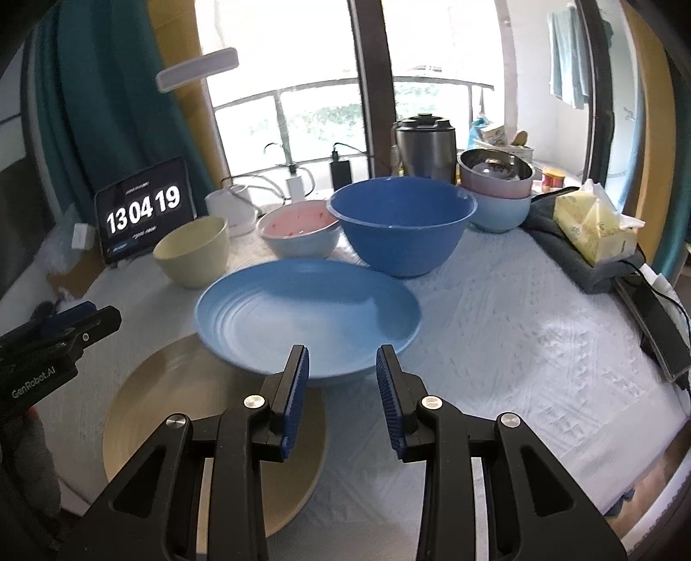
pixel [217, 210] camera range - 456 millimetres.
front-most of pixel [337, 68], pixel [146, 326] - Pixel [146, 326].
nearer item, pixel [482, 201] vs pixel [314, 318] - Pixel [314, 318].
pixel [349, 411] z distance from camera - 183 millimetres.
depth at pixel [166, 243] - 340 millimetres.
